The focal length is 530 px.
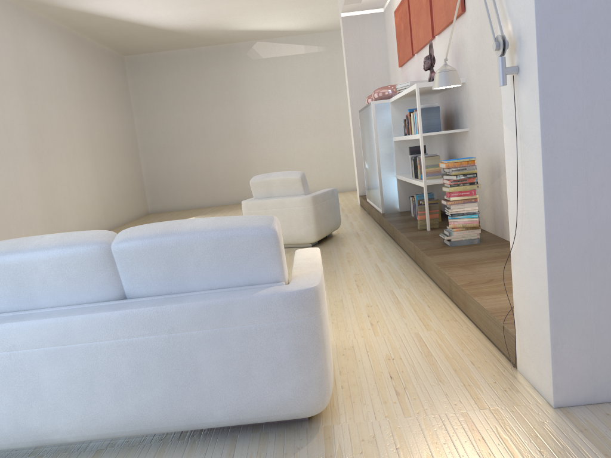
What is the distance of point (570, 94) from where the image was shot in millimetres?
1839

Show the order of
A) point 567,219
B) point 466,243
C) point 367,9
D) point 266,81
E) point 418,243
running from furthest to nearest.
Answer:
point 266,81 > point 367,9 > point 418,243 > point 466,243 > point 567,219

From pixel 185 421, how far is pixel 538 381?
4.62ft

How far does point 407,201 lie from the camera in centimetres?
665

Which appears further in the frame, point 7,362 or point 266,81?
point 266,81

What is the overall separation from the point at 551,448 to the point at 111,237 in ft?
5.73

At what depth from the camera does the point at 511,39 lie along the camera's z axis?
2022 mm

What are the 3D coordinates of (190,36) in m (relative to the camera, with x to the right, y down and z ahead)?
(-2.33, -3.90, 10.73)

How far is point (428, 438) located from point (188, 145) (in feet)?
36.2

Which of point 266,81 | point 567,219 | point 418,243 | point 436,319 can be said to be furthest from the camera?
point 266,81

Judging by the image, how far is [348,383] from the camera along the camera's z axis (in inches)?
95.5

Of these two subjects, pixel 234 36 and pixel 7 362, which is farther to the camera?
pixel 234 36

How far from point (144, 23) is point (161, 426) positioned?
8844 millimetres

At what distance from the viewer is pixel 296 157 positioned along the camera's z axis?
40.0 feet

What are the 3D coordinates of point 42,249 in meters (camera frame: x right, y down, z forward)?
(-1.00, 0.08, 2.00)

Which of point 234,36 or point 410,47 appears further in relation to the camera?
point 234,36

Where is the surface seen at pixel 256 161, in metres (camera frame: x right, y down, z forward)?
(-1.13, -1.56, 12.20)

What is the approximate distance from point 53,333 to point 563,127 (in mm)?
1988

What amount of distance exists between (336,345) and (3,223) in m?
5.39

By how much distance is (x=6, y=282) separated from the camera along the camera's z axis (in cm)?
204

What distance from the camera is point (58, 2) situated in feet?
25.3

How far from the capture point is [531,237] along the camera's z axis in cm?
204

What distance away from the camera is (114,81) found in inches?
436
